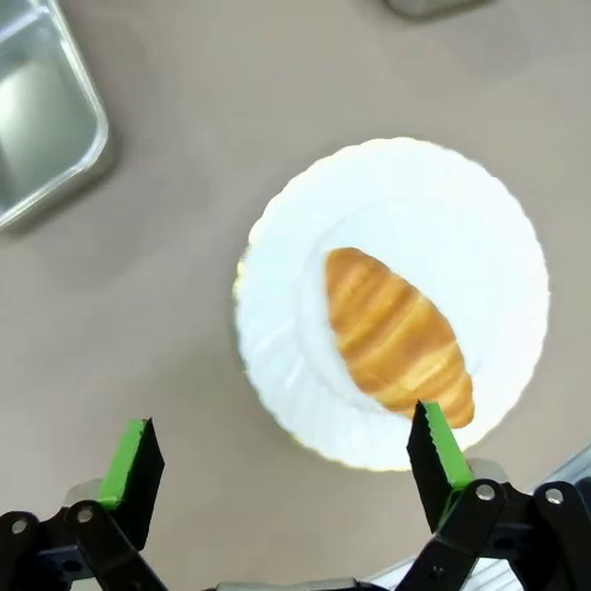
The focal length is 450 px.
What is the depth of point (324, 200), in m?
0.279
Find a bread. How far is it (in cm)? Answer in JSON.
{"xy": [397, 335], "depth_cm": 25.5}
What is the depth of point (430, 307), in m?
0.261
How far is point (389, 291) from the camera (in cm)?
26.2
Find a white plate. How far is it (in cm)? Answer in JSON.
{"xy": [496, 246], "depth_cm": 27.9}
